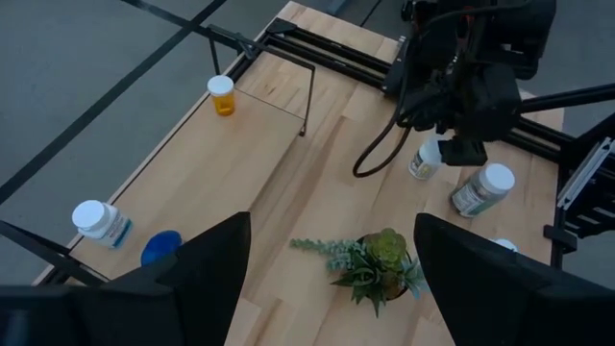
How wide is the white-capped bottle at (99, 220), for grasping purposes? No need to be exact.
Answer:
5 cm
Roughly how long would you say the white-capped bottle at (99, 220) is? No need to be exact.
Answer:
8 cm
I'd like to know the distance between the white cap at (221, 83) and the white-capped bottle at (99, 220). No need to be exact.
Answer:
30 cm
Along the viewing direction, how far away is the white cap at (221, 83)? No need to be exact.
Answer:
56 cm
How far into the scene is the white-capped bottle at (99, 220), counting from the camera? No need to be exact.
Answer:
40 cm
